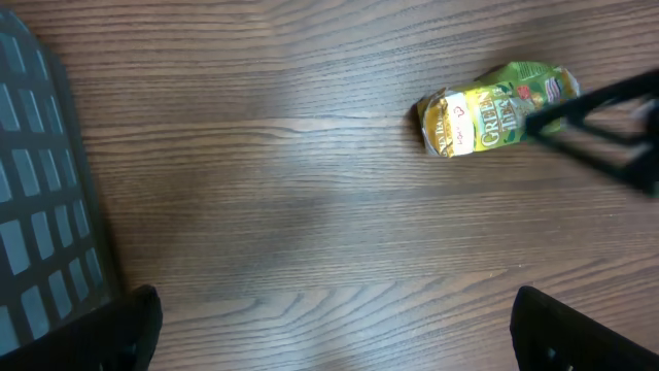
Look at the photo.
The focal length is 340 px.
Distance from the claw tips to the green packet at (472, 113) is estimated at 0.22 metres.
